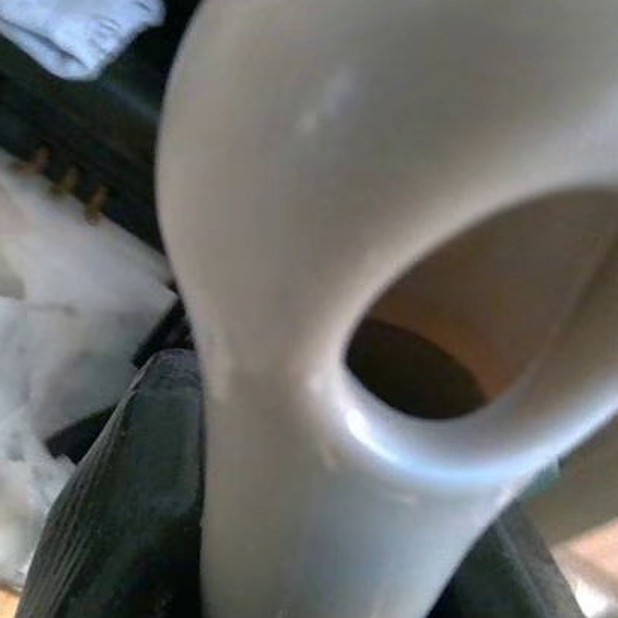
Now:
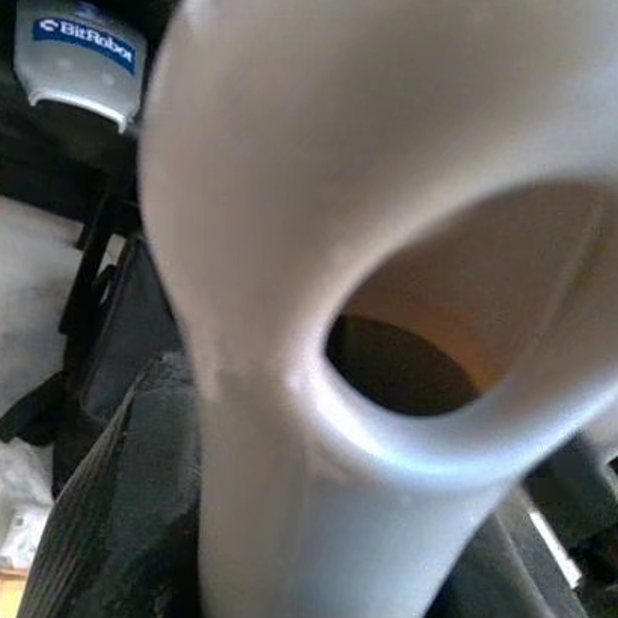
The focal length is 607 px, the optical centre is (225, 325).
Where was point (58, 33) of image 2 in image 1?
hidden
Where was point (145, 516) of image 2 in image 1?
on the gripper
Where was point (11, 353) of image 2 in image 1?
[82, 371]
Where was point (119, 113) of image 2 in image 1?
hidden
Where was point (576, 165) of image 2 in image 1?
moved
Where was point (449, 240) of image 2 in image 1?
moved
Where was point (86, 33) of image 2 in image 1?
hidden
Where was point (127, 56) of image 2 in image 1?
hidden
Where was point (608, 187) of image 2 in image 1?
moved
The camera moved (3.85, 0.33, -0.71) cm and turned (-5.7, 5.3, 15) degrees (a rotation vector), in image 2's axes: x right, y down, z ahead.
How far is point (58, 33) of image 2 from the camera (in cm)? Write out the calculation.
Same point in image 1: hidden, so can't triangulate
Depth ≈ 81.1 cm
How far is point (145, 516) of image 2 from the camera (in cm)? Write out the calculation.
Same point in image 1: it moves with the camera, so can't triangulate
Depth ≈ 5.8 cm
